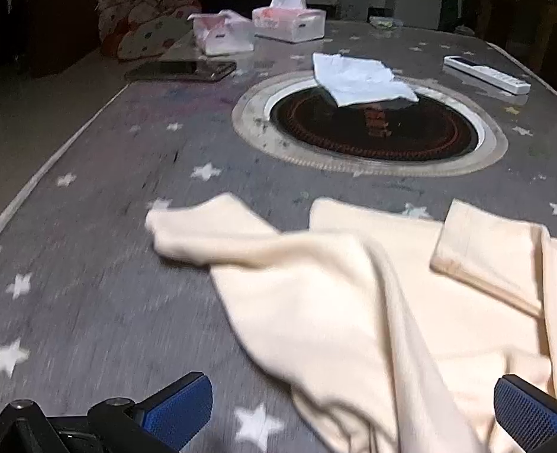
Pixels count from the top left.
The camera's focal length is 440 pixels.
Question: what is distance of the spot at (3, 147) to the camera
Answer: 2091 millimeters

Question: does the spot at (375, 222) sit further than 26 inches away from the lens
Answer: No

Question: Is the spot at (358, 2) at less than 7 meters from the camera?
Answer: Yes

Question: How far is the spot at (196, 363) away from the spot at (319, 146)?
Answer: 264 millimeters

